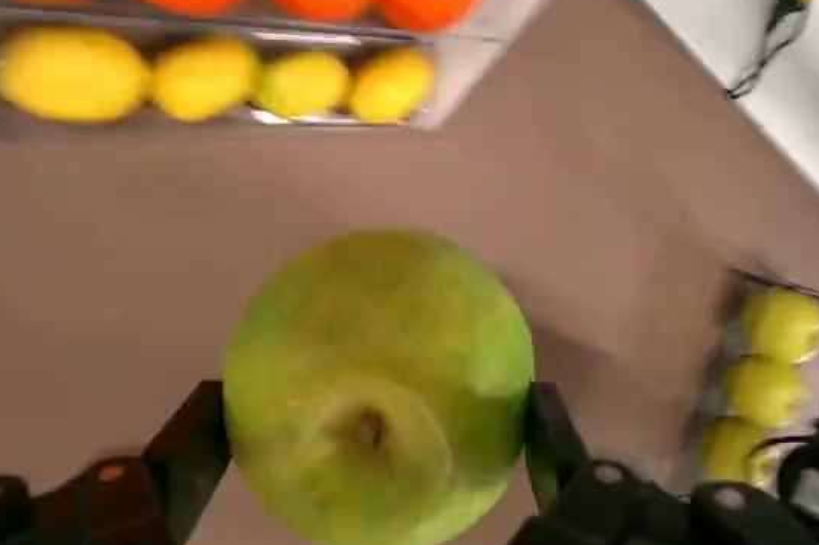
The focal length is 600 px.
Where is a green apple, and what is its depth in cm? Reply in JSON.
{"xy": [378, 388], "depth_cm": 11.9}
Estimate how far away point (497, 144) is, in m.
0.63
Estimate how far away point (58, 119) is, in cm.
41.9
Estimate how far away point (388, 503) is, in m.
0.13
